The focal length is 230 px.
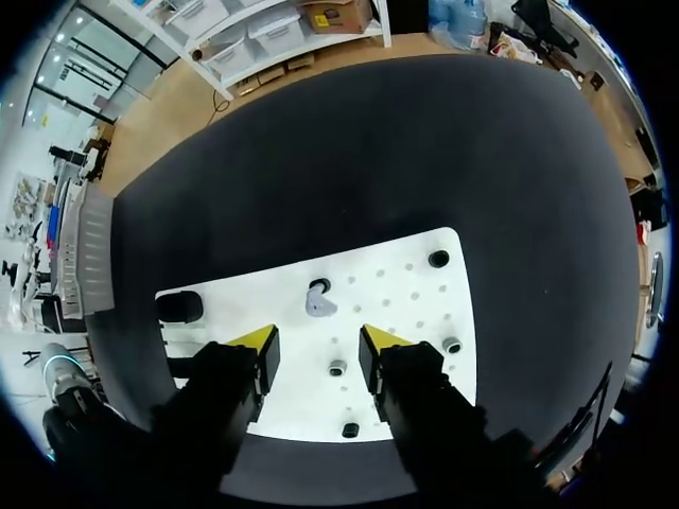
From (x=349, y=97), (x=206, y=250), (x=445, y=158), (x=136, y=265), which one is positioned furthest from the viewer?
(x=136, y=265)

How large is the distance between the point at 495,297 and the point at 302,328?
143mm

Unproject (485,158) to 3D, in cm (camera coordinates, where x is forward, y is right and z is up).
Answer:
(13.5, 12.7, 7.1)

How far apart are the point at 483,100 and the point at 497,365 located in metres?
0.231

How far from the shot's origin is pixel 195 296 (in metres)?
0.169

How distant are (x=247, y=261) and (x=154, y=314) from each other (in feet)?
0.552

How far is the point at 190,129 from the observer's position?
52.26 inches

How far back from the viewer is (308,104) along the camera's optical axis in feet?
0.594

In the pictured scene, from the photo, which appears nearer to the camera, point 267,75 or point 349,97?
point 349,97

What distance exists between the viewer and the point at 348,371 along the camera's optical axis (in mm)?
141

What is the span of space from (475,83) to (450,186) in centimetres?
13.2

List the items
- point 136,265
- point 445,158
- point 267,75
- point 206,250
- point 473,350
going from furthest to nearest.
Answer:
1. point 267,75
2. point 136,265
3. point 206,250
4. point 445,158
5. point 473,350

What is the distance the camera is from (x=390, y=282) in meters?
0.141

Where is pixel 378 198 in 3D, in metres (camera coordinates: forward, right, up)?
(0.155, 0.037, 0.035)

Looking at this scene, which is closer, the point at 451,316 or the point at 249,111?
the point at 451,316

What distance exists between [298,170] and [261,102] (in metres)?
0.108

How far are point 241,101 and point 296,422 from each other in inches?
65.57

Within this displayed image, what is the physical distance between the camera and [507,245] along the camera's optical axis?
0.414 feet

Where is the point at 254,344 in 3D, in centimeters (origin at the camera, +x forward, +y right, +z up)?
(8.8, -3.1, -4.2)

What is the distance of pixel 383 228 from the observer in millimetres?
152

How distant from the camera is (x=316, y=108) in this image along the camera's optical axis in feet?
0.582

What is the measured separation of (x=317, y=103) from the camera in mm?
178

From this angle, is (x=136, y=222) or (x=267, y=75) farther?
(x=267, y=75)
